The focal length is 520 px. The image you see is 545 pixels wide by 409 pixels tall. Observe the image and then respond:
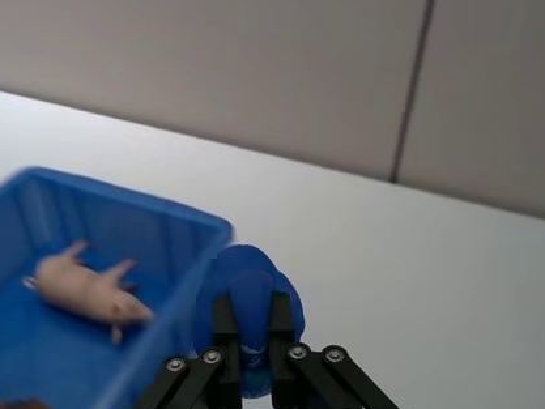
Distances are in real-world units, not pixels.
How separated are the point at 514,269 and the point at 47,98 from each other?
0.541 metres

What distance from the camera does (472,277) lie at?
0.418 metres

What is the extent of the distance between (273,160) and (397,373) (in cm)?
25.4

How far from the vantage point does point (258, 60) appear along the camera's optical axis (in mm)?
492

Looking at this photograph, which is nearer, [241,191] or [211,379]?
[211,379]

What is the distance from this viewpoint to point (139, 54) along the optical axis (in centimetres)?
53.3

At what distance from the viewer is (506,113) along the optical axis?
0.441 m

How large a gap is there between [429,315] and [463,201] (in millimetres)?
147

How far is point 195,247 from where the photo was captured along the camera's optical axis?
0.361 metres

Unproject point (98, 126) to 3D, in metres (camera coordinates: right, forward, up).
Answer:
(-0.198, 0.570, 0.089)

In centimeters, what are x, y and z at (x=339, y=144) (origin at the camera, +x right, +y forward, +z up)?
(6.6, 51.5, 6.0)

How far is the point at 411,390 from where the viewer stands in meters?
0.336

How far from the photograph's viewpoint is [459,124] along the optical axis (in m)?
0.461

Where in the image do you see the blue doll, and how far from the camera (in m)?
(254, 294), 0.169 m

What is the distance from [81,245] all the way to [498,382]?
0.991 feet

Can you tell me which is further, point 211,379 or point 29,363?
point 29,363

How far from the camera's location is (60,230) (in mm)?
403
